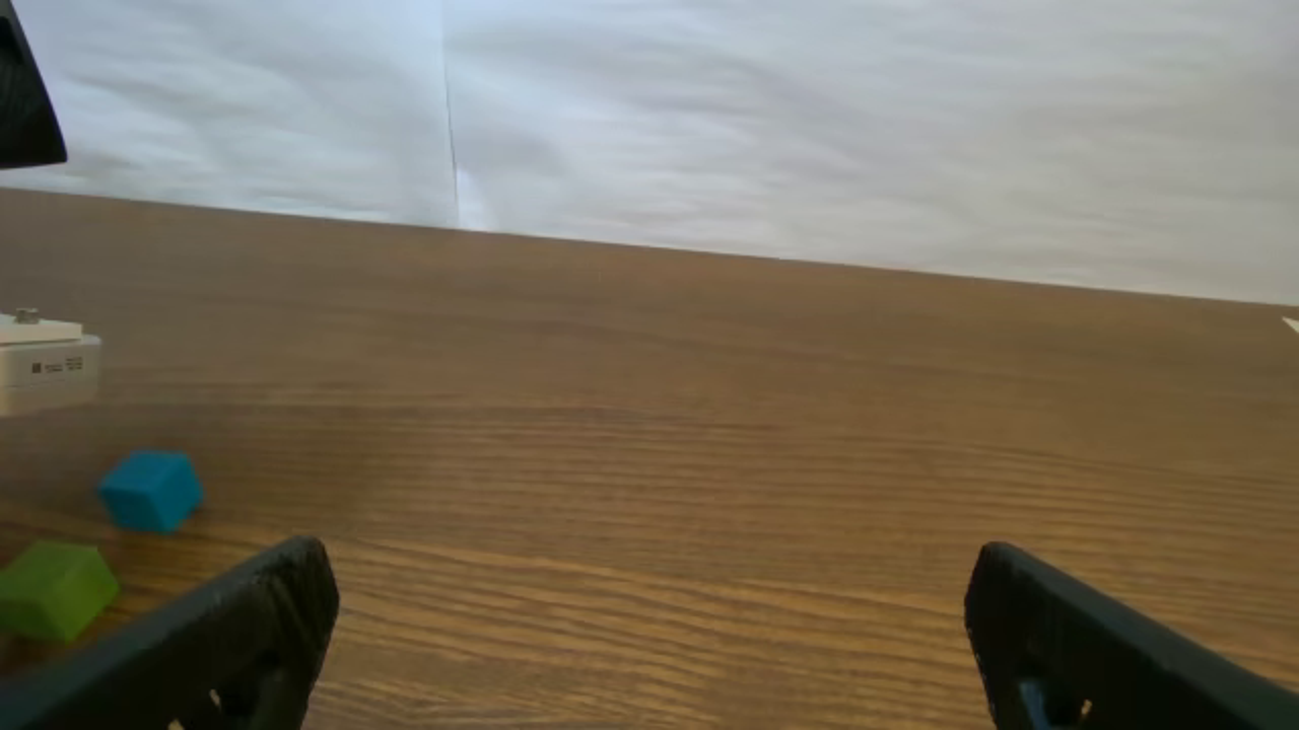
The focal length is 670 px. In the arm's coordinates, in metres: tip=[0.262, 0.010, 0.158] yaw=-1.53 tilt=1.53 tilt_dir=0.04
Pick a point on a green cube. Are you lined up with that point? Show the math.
Green cube: at (55, 589)
Spot straight below the gripper: below the image
Gap right in the image ≈ -0.222 m
Gap up in the image ≈ 0.101 m
Image right, in the arm's axes = (cos(yaw), sin(yaw)) = (cos(-1.53), sin(-1.53)) = (0.041, -0.999)
Image up, in the arm's axes = (-sin(yaw), cos(yaw)) = (0.999, 0.041)
Move = gap right × image right + gap up × image up = -0.222 × (0.041, -0.999) + 0.101 × (0.999, 0.041) = (0.092, 0.226) m
Goal = tip + move = (0.262, 0.010) + (0.092, 0.226) = (0.354, 0.236) m
Distance to move = √(0.092² + 0.226²) = 0.244 m
Lined up (within 0.02 m)? 0.244 ≥ 0.02, so no
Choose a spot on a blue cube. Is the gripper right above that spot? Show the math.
Blue cube: at (149, 489)
Spot straight below the gripper: below the image
Gap right in the image ≈ -0.221 m
Gap up in the image ≈ 0.155 m
Image right, in the arm's axes = (cos(yaw), sin(yaw)) = (cos(-1.53), sin(-1.53)) = (0.041, -0.999)
Image up, in the arm's axes = (-sin(yaw), cos(yaw)) = (0.999, 0.041)
Move = gap right × image right + gap up × image up = -0.221 × (0.041, -0.999) + 0.155 × (0.999, 0.041) = (0.146, 0.227) m
Goal = tip + move = (0.262, 0.010) + (0.146, 0.227) = (0.408, 0.237) m
Distance to move = √(0.146² + 0.227²) = 0.270 m
Lined up (within 0.02 m)? 0.270 ≥ 0.02, so no
